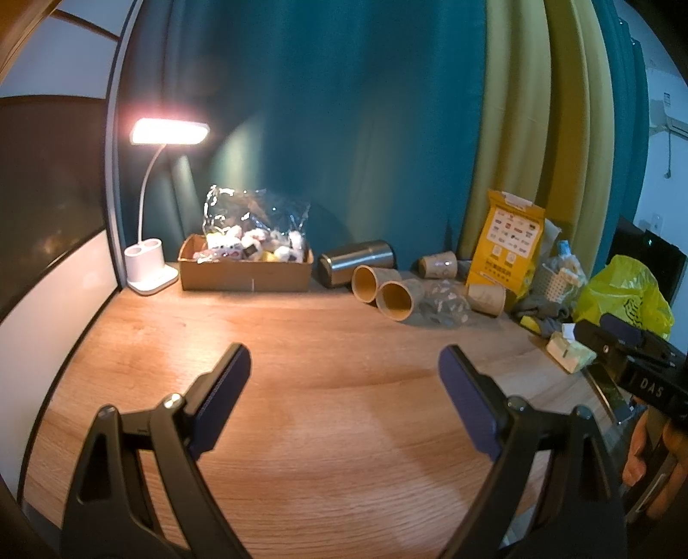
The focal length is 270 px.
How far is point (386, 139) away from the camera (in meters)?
0.50

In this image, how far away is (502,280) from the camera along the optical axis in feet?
1.74

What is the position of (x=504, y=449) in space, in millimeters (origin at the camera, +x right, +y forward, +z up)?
(45, 51, -47)

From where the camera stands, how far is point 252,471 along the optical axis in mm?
193

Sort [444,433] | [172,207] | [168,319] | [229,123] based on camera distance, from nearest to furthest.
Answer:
1. [444,433]
2. [168,319]
3. [229,123]
4. [172,207]

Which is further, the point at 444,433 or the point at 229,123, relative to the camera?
the point at 229,123

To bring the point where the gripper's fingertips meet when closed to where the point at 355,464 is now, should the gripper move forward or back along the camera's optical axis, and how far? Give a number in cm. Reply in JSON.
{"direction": "forward", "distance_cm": 8.9}

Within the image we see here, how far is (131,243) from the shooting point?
423 mm

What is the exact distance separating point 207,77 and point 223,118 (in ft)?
0.33

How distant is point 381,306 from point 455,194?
1.228ft

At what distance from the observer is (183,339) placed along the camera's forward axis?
331mm

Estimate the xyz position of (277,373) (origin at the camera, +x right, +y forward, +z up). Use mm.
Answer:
(-82, 318, -121)

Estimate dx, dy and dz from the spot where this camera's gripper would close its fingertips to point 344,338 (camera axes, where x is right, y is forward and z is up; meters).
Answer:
(0.005, 0.275, -0.057)

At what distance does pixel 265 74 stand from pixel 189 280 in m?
0.42

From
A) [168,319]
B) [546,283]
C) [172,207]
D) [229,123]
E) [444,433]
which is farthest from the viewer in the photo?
[546,283]

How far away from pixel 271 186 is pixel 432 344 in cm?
42.9

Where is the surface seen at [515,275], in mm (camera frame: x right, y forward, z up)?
(388, 494, 8)

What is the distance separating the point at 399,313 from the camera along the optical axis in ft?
1.54

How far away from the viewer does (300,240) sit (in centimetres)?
52.4

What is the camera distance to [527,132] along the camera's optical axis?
498mm

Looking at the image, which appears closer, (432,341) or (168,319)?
(168,319)

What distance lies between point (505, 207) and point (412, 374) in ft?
1.39

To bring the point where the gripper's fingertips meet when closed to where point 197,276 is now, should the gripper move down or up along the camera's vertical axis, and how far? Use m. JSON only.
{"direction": "up", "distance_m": 0.041}

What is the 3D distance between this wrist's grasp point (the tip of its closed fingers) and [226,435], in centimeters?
19.9

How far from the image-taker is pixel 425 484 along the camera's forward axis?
0.653 ft

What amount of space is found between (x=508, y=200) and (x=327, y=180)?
1.295 ft

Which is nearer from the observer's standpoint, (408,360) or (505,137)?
(408,360)
